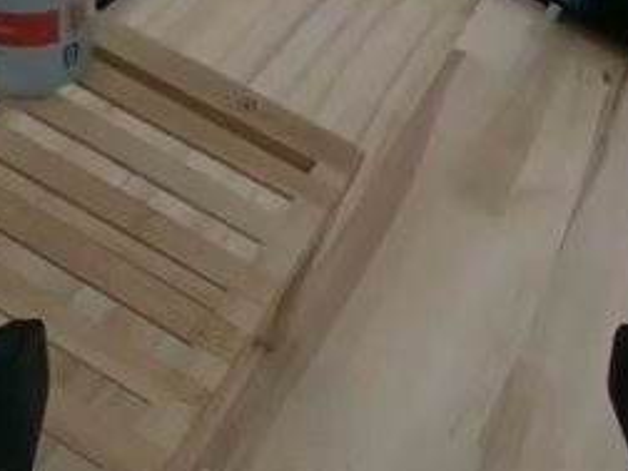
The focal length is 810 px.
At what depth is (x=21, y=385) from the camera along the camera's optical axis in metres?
0.09

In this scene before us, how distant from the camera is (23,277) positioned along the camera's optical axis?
286 mm

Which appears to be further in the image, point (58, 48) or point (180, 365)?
point (58, 48)

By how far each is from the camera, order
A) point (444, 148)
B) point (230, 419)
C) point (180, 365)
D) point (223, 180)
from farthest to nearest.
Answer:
1. point (444, 148)
2. point (230, 419)
3. point (223, 180)
4. point (180, 365)

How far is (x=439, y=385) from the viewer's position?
0.50 m

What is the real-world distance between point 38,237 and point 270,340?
0.688ft

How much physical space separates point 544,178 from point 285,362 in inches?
10.39

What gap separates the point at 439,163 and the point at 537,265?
10.4cm

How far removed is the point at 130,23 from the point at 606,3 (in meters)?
0.42

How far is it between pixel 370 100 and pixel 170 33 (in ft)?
0.54

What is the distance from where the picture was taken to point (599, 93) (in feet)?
2.28

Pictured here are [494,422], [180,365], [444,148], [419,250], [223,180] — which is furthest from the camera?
[444,148]

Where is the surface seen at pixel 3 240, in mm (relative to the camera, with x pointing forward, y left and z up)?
(294, 115, -2)

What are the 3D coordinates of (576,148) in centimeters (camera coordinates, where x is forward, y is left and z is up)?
(64.9, -20.7, 6.9)

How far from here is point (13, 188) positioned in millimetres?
308

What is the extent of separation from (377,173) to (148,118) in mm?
267

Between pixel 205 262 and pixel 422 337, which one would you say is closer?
pixel 205 262

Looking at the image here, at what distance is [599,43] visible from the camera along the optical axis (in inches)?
28.89

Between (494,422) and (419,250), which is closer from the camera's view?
(494,422)

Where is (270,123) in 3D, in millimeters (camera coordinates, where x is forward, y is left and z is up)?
(357, 20, 50)

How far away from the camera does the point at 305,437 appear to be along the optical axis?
18.08 inches

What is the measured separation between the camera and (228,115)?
35.4cm

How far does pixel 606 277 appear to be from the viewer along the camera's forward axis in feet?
1.90
